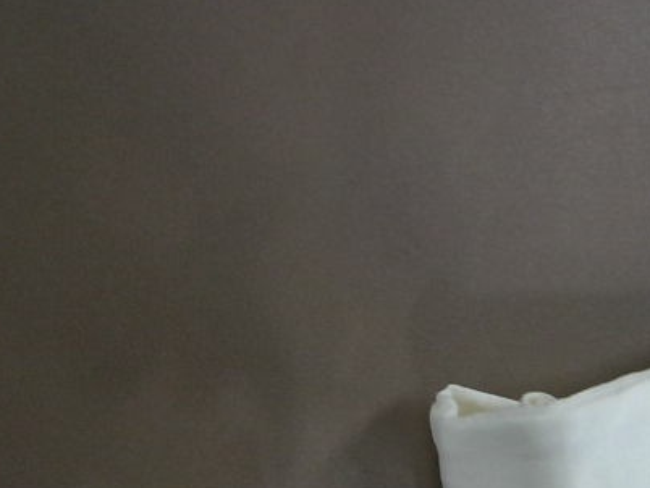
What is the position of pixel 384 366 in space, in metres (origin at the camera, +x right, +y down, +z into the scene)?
(0.015, 0.032, 0.196)

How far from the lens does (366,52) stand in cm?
20.1

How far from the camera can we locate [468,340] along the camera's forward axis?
201 mm

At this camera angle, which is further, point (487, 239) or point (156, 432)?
point (487, 239)

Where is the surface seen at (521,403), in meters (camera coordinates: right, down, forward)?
(0.052, 0.042, 0.196)

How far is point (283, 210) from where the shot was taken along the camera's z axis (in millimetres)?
194

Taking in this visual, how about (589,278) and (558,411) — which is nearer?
(558,411)

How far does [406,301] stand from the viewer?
0.652ft

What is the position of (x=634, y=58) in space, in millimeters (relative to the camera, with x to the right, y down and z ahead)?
(94, -56, 219)

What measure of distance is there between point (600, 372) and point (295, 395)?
0.289 ft

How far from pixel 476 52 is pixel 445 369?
89 millimetres

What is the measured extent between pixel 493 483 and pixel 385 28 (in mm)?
124

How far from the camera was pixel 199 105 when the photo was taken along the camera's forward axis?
19.1 cm

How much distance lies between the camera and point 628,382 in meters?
0.20

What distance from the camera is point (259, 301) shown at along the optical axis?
19.1 centimetres

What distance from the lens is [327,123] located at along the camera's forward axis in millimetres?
198

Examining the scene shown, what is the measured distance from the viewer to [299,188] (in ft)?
0.64

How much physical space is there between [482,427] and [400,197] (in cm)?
6.3

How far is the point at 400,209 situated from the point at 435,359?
0.135 ft

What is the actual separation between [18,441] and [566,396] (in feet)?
0.46
